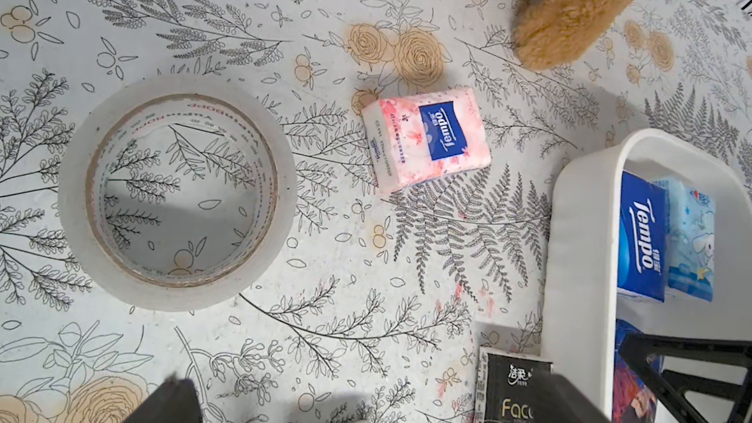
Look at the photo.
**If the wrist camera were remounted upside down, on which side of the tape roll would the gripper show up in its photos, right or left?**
left

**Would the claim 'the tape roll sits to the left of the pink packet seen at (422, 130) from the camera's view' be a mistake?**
no

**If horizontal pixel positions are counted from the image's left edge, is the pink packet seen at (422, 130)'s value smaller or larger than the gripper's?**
larger

